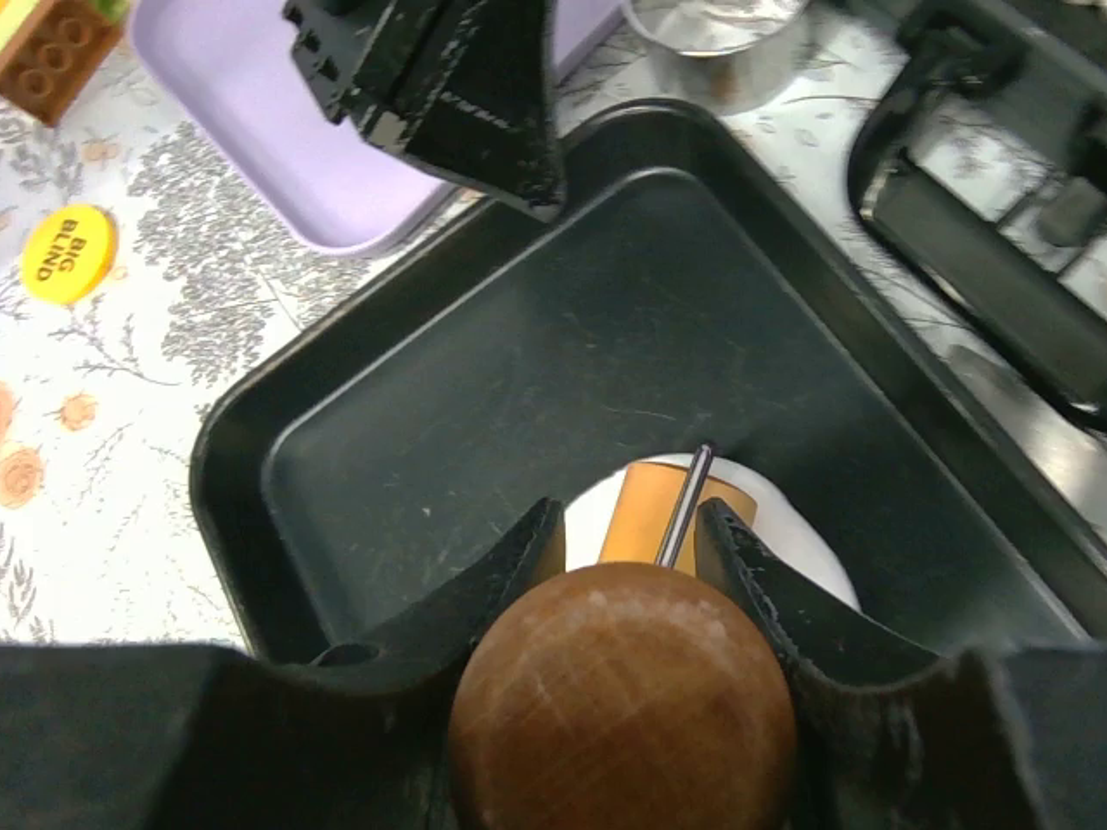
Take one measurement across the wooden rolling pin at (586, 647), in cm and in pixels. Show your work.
Real span ≈ 2.8 cm
Edge pixels: (478, 647), (768, 647)
Apparent span = 768 − 478 = 290 px
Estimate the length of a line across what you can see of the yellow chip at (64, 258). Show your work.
Real span ≈ 5.1 cm
Edge pixels: (33, 294), (105, 212)
Apparent span = √((105 − 33)² + (294 − 212)²) = 109 px
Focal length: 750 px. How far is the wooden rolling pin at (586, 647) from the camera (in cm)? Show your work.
Depth = focal length × real span / apparent span = 750 × 2.8 / 290 = 7.2 cm
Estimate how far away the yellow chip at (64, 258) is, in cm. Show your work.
Depth = focal length × real span / apparent span = 750 × 5.1 / 109 = 35.1 cm
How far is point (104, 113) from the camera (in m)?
0.378
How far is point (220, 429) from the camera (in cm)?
28.5
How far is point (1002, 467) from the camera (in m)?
0.215
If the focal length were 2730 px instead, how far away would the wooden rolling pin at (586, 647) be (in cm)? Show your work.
Depth = focal length × real span / apparent span = 2730 × 2.8 / 290 = 26.4 cm
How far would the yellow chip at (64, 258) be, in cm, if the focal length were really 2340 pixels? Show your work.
Depth = focal length × real span / apparent span = 2340 × 5.1 / 109 = 109.5 cm
